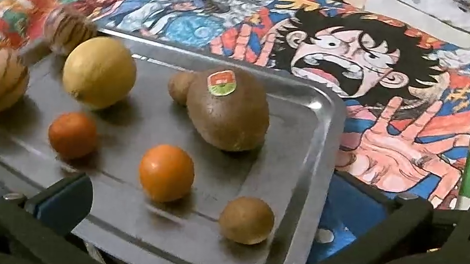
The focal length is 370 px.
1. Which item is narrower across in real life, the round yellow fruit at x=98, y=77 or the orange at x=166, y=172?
The orange.
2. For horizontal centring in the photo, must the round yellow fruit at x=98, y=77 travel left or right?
Right.
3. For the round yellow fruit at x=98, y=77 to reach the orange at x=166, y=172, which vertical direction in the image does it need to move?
Down.
